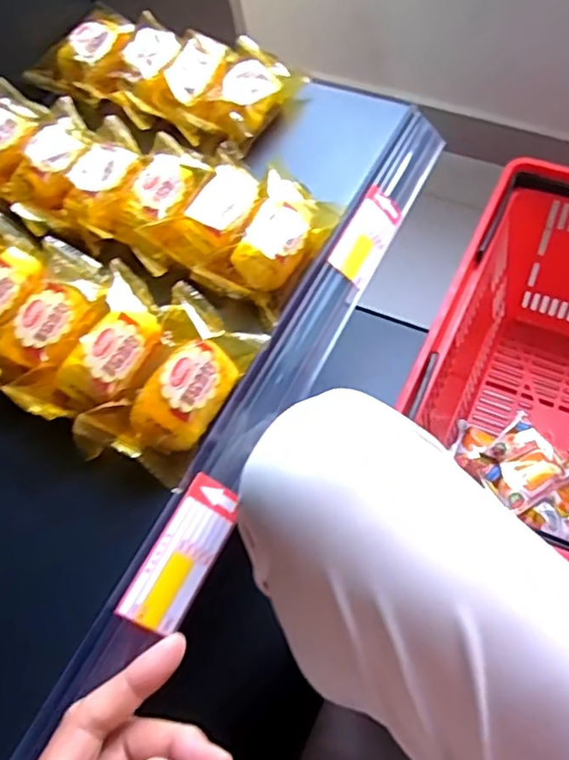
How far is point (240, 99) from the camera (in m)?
0.535
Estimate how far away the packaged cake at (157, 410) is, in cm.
40.7
